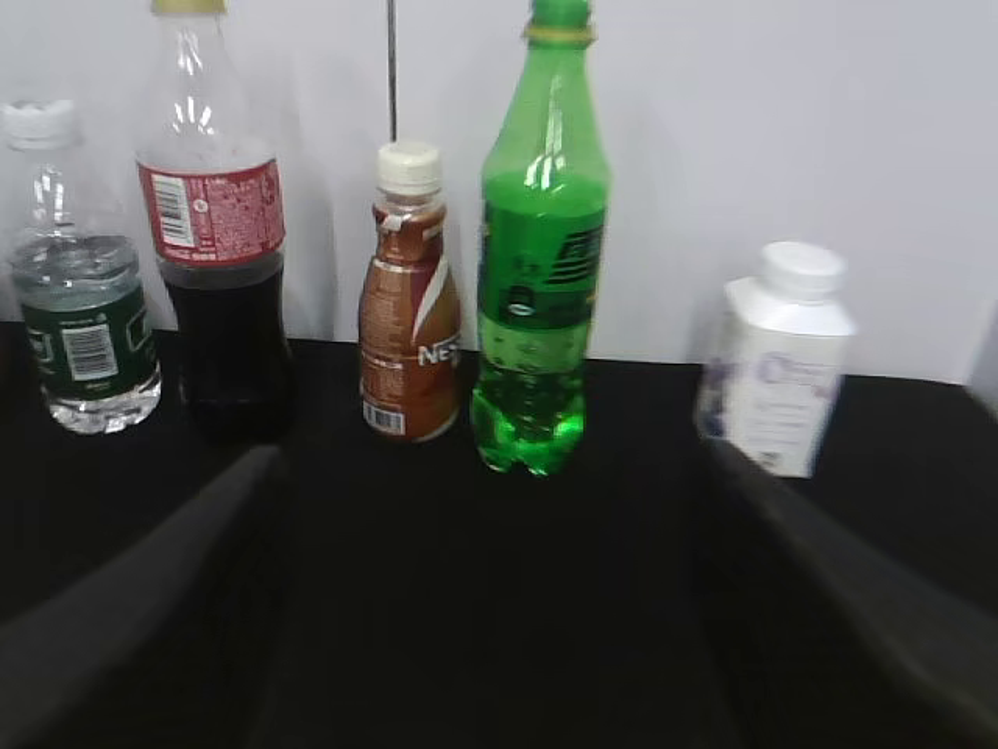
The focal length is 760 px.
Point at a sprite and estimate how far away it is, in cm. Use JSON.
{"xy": [538, 266], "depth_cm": 39.0}
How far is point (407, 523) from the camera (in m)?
0.445
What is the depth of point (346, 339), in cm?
62.6
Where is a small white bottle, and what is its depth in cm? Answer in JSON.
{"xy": [772, 376], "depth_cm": 45.7}
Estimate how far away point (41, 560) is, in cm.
41.7
